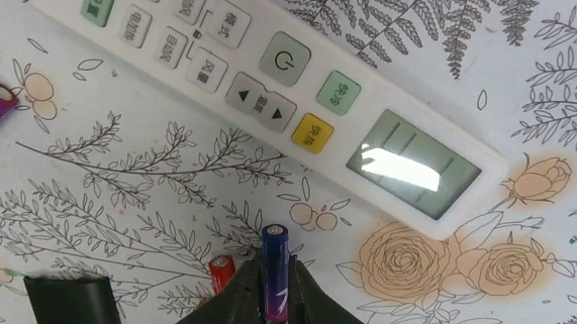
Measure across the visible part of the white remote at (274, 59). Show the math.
Physical size ~ 3.4 cm
Edge pixels: (237, 124), (298, 20)
Apparent size = sqrt((298 - 237)**2 + (124 - 20)**2) = 121 px
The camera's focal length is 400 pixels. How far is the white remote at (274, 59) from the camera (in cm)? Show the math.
Distance from the camera = focal length * physical size / apparent size = 400 * 3.4 / 121 = 11.2 cm
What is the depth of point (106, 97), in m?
0.139
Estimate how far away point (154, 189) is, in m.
0.155
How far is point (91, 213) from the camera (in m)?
0.162
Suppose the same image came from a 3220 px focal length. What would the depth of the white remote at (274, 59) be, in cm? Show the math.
Distance from the camera = focal length * physical size / apparent size = 3220 * 3.4 / 121 = 90.5 cm
